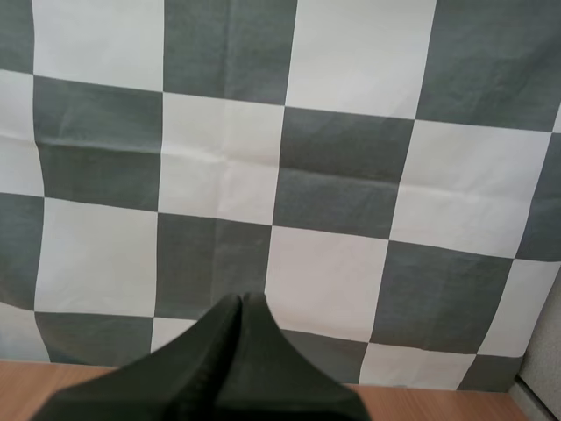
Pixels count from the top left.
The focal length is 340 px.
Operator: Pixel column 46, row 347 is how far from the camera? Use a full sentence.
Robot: The camera depth at pixel column 46, row 347 is 0.478 m.
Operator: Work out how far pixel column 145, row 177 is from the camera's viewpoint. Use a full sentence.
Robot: Judging by eye, pixel column 145, row 177 is 0.439 m from the camera.
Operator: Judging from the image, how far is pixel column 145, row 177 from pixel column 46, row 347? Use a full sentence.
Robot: Pixel column 145, row 177 and pixel column 46, row 347 sit about 0.288 m from each other.
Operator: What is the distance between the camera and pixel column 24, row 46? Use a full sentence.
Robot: The distance between the lens and pixel column 24, row 46 is 0.397 m.
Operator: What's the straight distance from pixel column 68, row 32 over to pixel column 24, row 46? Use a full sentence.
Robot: Measured point to point, pixel column 68, row 32 and pixel column 24, row 46 are 0.056 m apart.
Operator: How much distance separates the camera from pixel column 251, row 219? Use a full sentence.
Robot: The estimated depth of pixel column 251, row 219 from the camera is 0.451 m.
